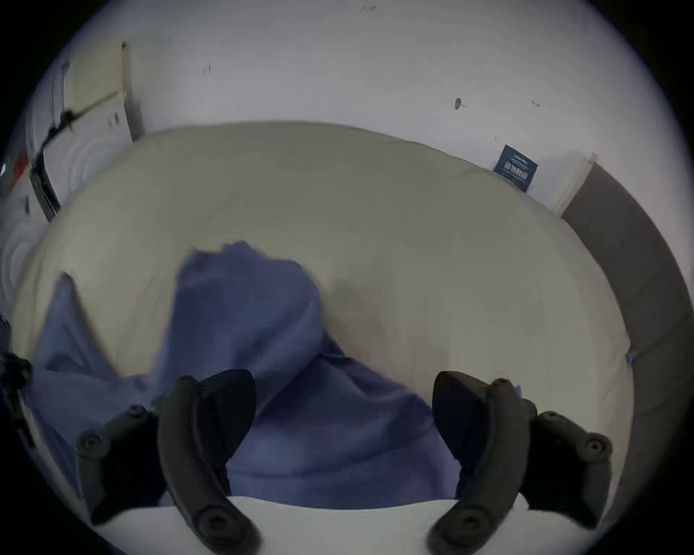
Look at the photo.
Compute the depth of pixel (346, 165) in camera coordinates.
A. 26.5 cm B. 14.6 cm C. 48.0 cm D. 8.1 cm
A
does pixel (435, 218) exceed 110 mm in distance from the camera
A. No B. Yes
B
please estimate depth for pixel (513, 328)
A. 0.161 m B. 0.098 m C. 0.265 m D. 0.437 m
A
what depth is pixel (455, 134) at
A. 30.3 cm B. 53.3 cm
B
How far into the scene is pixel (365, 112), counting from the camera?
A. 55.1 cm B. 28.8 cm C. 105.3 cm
A
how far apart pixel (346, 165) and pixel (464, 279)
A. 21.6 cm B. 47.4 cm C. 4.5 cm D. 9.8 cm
A
